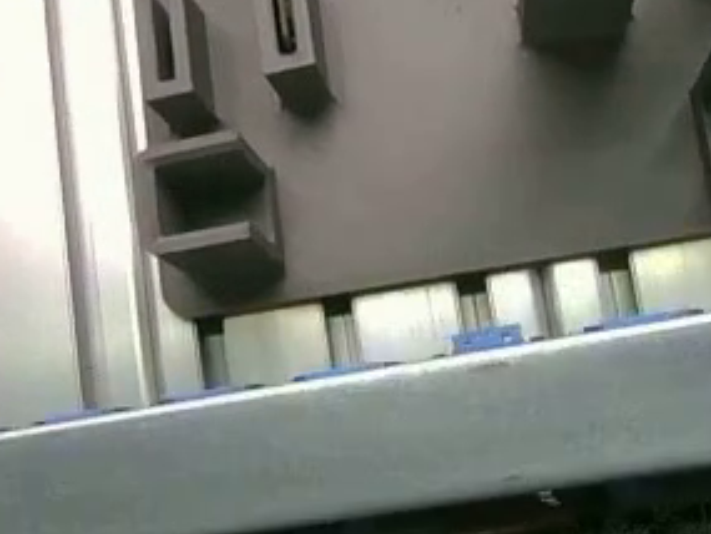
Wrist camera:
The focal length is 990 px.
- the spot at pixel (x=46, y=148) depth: 32 cm
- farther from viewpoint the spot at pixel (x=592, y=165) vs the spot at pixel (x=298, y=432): the spot at pixel (x=592, y=165)
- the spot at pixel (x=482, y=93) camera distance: 30 cm
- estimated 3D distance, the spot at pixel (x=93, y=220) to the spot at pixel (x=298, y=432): 21 cm
